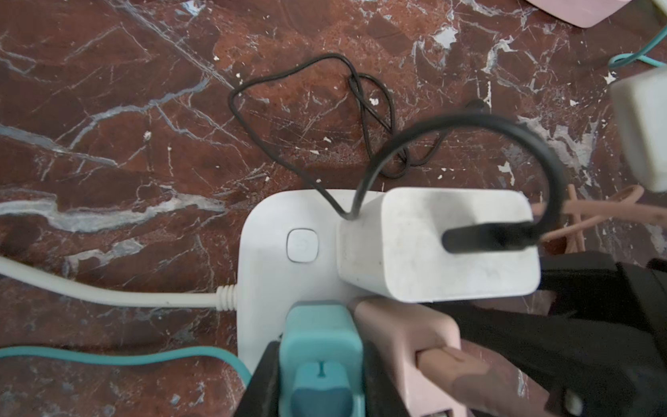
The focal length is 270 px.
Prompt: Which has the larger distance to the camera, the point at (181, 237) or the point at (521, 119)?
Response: the point at (521, 119)

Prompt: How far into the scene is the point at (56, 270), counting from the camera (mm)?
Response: 130 mm

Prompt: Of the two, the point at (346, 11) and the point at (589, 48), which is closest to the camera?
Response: the point at (346, 11)

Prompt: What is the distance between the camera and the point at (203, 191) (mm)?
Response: 150 mm

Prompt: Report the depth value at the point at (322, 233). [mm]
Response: 130 mm

